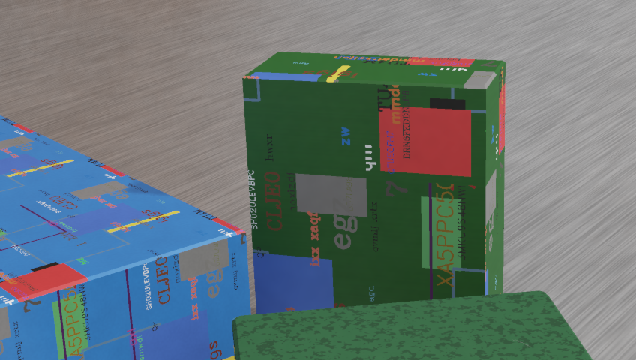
The Euclidean distance from the box located at (374, 178) to the surface at (509, 290) measures 9.4 cm.
The Euclidean distance from the surface at (303, 301) to the surface at (62, 86) measures 38.0 cm.
The Euclidean distance from the surface at (451, 301) to the surface at (175, 290) measures 7.8 cm.
The Euclidean distance from the surface at (187, 314) to the surface at (313, 116) measures 6.9 cm.
Of the two, the surface at (509, 290) and the box located at (374, 178), the one nearest the camera is the box located at (374, 178).
